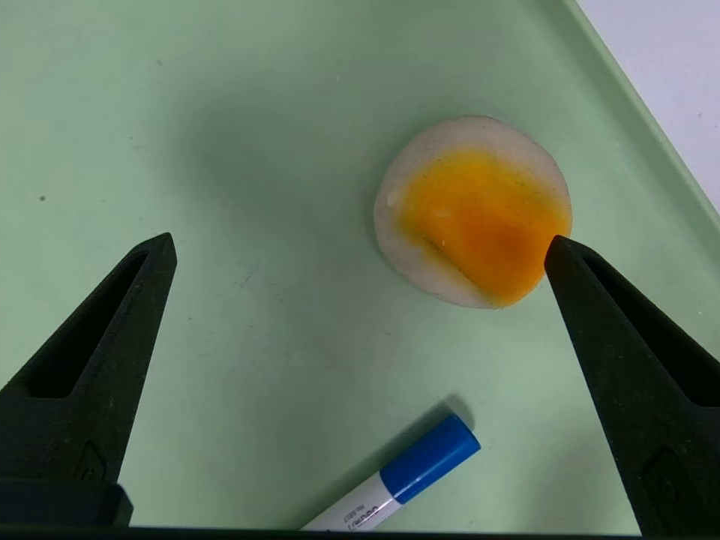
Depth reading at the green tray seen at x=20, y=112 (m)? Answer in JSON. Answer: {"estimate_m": 0.160}
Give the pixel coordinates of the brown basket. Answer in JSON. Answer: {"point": null}
